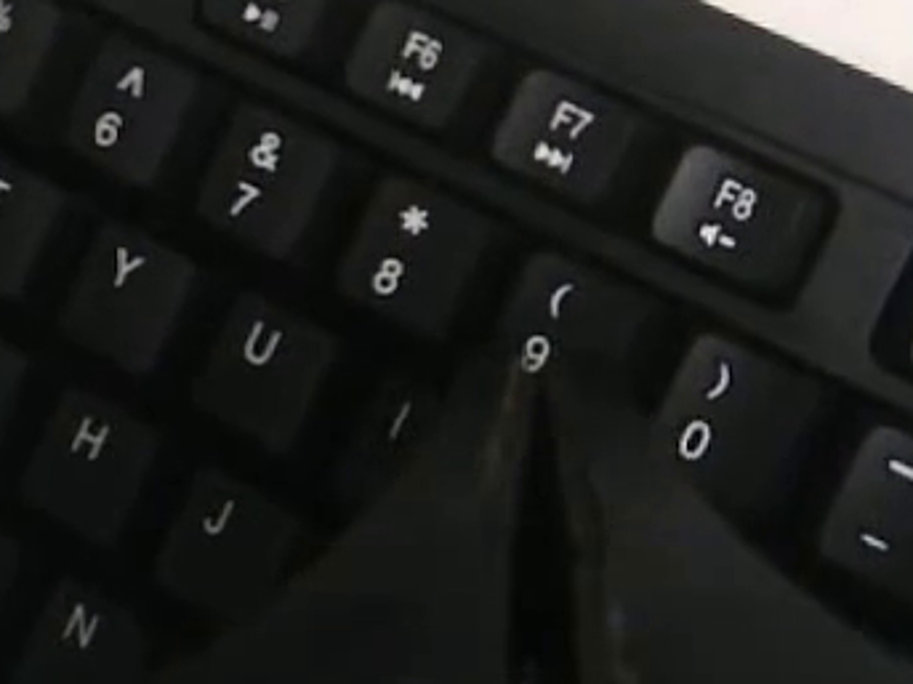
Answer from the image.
Question: What three-part shift, in the hand's frame, reaches the keyboard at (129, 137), in mm? Leave out the unit. Positive means right and down and forward.
Answer: (-47, -21, 45)

